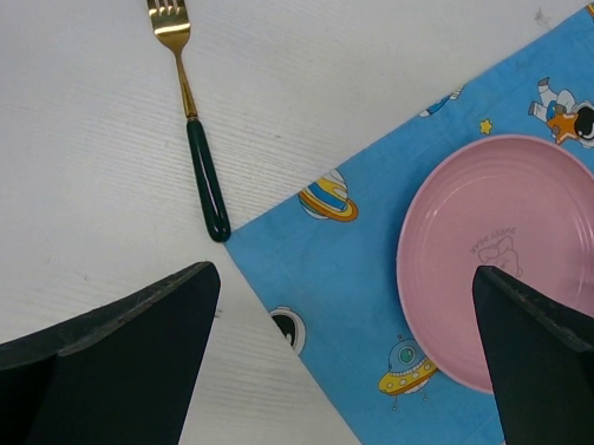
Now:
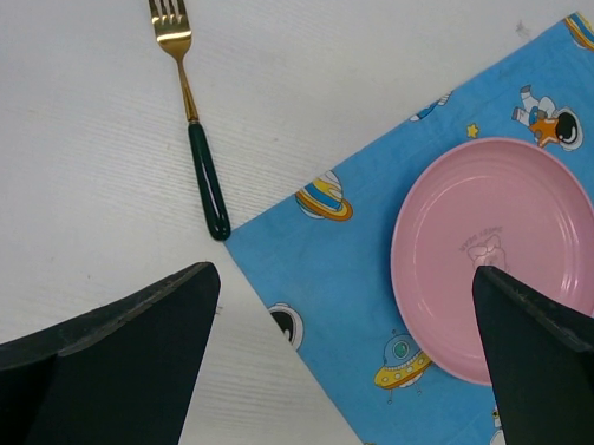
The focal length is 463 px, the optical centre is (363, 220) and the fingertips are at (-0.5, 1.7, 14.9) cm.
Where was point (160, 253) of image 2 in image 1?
[158, 253]
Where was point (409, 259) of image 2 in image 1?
[416, 261]
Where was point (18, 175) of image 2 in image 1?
[13, 174]
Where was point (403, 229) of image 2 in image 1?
[410, 230]
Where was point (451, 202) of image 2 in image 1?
[462, 202]
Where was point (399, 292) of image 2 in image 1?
[405, 296]
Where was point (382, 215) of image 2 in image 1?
[388, 215]
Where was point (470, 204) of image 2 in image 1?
[482, 204]
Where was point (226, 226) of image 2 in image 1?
[226, 227]
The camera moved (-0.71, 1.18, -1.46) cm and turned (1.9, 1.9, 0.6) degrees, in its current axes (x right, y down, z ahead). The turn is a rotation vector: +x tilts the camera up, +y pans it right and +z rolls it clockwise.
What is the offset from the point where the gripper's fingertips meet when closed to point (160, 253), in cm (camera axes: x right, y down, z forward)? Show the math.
Match in image 1: (158, 253)
Lens distortion: small
With the camera's turn undone = (158, 253) rotated by (-1.9, -1.9, -0.6) degrees = (139, 271)
Parallax in x = 139 − 160 = -21 px
Pixels from centre = 139 − 363 = -224 px
Depth = (focal length × move right − pixels from centre × move ahead) ÷ parallax = (463 × (-0.71) − (-224) × (-1.46)) ÷ (-21) = (-328.73 − 327.04) ÷ (-21) = -655.77 ÷ (-21) = 31.2 cm
Right of the camera = (x − centre x) × depth ÷ focal length = (160 − 363) × 31.2 ÷ 463 = -13.7 cm
Down from the camera = (y − centre y) × depth ÷ focal length = (253 − 220) × 31.2 ÷ 463 = 2.2 cm
From the fingertips = (right, down, depth) − fingertips = (-13.7, 2.2, 31.2) − (-0.5, 1.7, 14.9) = (-13.2, 0.5, 16.3) cm
Is that point where the fingertips would close? no
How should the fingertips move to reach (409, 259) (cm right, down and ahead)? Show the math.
Match in image 1: (416, 261)
Lens distortion: small
With the camera's turn undone = (416, 261) rotated by (-1.9, -1.9, -0.6) degrees = (401, 276)
Parallax in y = 276 − 259 = 17 px
Pixels from centre = 276 − 220 = 56 px
Depth = (focal length × move down − pixels from centre × move ahead) ÷ parallax = (463 × 1.18 − 56 × (-1.46)) ÷ 17 = (546.34 − (-81.76)) ÷ 17 = 628.1 ÷ 17 = 36.9 cm
Right of the camera = (x − centre x) × depth ÷ focal length = (409 − 363) × 36.9 ÷ 463 = 3.7 cm
Down from the camera = (y − centre y) × depth ÷ focal length = (259 − 220) × 36.9 ÷ 463 = 3.1 cm
From the fingertips = (right, down, depth) − fingertips = (3.7, 3.1, 36.9) − (-0.5, 1.7, 14.9) = (4.2, 1.4, 22.0) cm
Is that point where the fingertips would close? no
